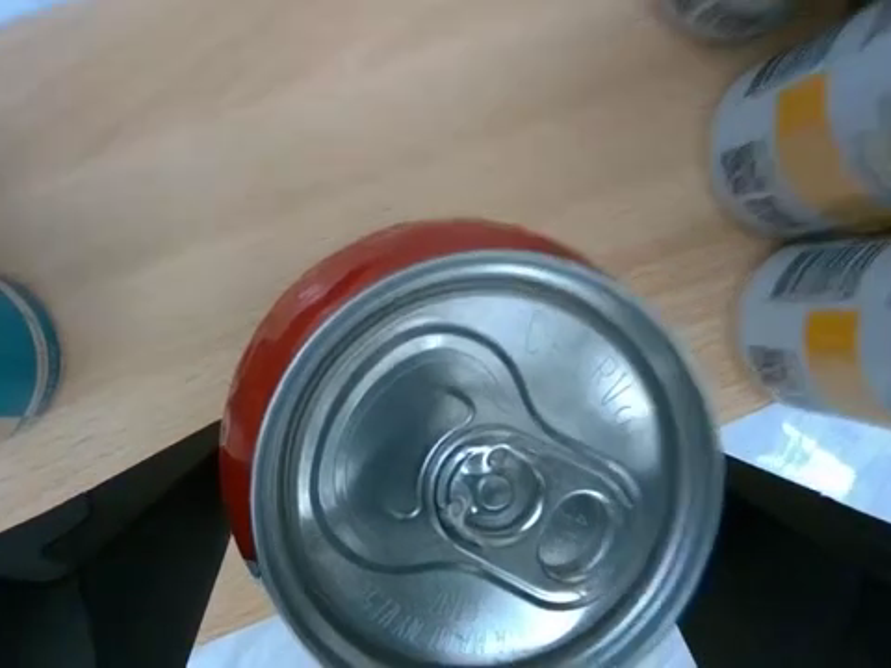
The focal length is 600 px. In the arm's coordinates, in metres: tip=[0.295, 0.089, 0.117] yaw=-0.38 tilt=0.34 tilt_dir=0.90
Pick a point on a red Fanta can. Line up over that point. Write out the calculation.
Red Fanta can: pixel (472, 436)
Where the gripper would land: (424, 444)
Offset right in the image ~ -0.001 m
Offset up in the image ~ 0.008 m
Image right, in the arm's axes = (cos(yaw), sin(yaw)) = (cos(-0.38), sin(-0.38)) = (0.929, -0.371)
Image up, in the arm's axes = (-sin(yaw), cos(yaw)) = (0.371, 0.929)
Move = offset right * image right + offset up * image up = -0.001 * (0.929, -0.371) + 0.008 * (0.371, 0.929) = (0.002, 0.008) m
New position = tip + move = (0.295, 0.089) + (0.002, 0.008) = (0.297, 0.097) m
Length of the move = sqrt(0.002**2 + 0.008**2) = 0.008 m
Lined up already (within 0.02 m)? 0.008 < 0.02, so yes
